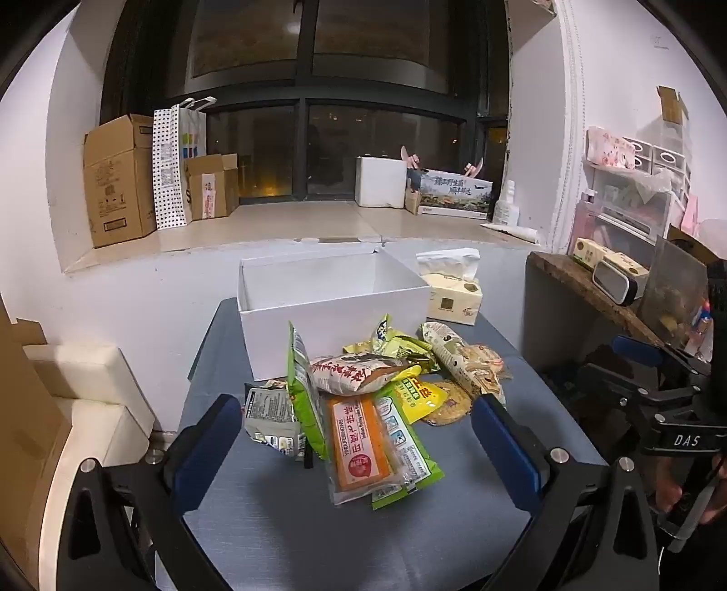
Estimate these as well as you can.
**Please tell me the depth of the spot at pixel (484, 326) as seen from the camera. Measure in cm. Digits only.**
55.2

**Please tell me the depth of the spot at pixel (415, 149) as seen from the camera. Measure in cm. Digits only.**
100.9

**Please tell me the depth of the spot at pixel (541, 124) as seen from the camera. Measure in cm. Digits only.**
59.6

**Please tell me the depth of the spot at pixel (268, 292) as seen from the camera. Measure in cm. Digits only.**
54.4

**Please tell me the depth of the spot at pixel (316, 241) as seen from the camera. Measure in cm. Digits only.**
58.3

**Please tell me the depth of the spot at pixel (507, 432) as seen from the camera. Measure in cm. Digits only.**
8.1

